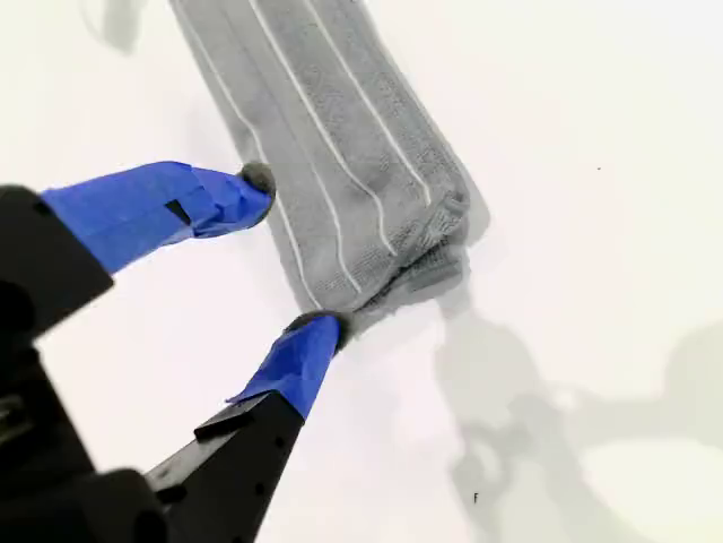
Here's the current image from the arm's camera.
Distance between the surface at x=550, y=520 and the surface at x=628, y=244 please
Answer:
Somewhere around 11.6 cm.
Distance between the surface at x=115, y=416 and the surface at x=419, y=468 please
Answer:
Somewhere around 23.2 cm.
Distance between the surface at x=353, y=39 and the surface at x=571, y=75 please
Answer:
Somewhere around 9.2 cm.
